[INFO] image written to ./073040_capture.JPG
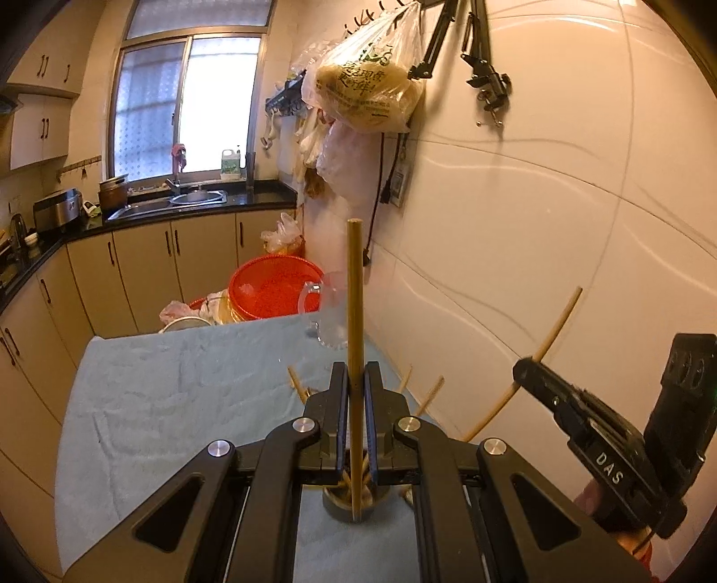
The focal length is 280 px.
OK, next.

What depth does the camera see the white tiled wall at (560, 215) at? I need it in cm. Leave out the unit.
30.1
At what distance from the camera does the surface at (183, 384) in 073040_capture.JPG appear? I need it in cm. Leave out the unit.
43.0
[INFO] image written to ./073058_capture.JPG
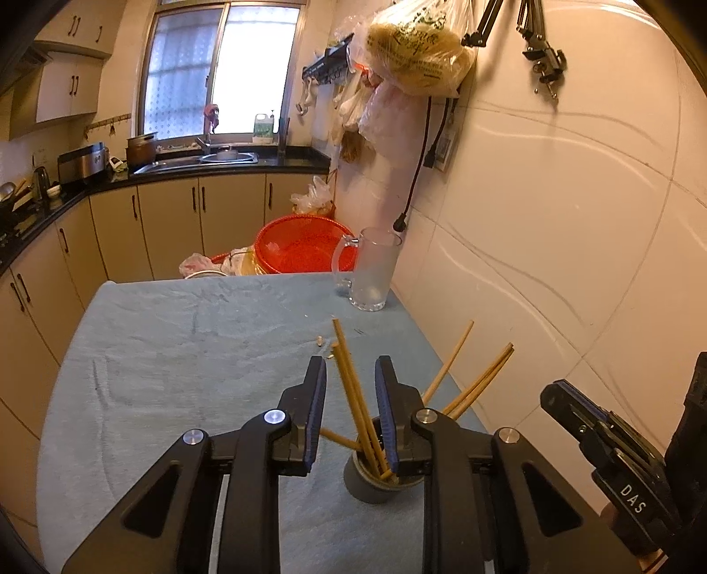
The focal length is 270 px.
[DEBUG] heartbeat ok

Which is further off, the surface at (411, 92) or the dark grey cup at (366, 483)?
surface at (411, 92)
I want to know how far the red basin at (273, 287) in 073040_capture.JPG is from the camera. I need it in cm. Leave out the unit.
104.0
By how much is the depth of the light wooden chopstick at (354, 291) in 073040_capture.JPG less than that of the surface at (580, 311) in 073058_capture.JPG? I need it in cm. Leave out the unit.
20.3
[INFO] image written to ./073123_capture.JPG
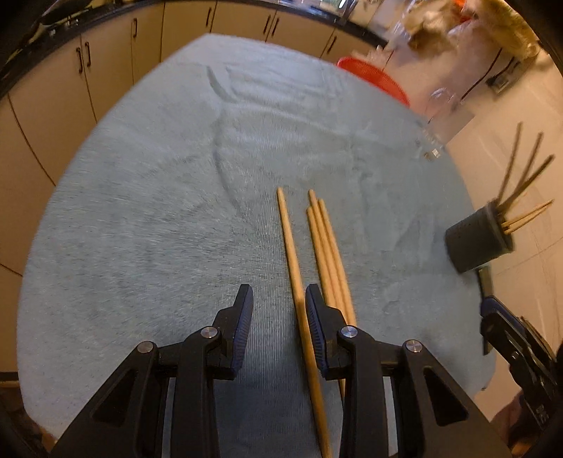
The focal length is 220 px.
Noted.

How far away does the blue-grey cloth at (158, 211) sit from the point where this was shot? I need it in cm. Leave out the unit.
14.2
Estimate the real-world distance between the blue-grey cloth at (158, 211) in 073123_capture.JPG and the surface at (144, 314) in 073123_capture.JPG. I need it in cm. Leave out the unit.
7.4
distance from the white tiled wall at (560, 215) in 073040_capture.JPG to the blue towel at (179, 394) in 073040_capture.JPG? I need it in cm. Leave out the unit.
69.2
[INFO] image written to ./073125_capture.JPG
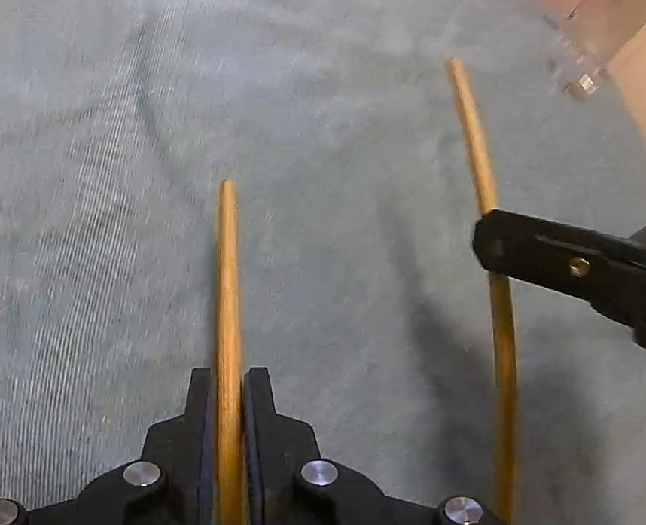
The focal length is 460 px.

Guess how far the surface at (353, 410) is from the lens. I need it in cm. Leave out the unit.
16.0
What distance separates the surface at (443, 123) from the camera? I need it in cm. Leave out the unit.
26.0
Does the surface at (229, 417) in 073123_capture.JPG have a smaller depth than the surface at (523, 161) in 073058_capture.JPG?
Yes
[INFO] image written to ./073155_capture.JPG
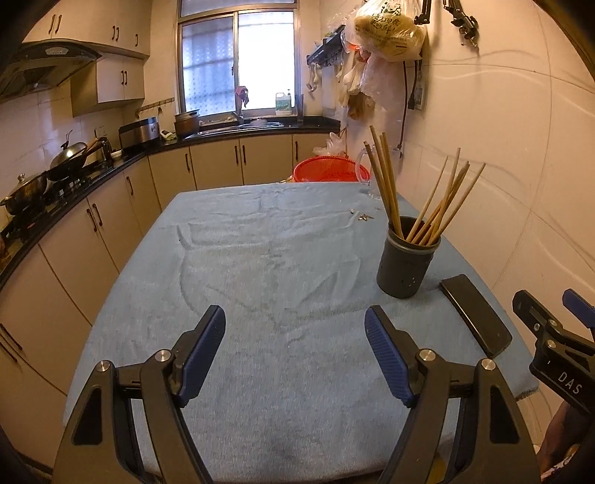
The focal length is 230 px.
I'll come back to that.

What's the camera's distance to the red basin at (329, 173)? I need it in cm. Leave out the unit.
111.4
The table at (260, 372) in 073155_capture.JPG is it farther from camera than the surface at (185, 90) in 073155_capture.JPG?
No
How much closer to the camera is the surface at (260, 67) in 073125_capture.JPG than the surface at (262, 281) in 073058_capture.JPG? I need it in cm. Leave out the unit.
35.2
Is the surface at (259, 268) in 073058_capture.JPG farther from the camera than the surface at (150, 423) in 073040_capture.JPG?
Yes
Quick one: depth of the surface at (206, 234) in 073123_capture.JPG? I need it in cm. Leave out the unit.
14.8
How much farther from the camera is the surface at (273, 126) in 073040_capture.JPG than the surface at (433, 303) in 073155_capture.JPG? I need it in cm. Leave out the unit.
106.3
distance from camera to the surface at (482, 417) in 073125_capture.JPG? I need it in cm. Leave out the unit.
18.4
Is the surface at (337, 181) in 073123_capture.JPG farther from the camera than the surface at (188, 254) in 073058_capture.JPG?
No
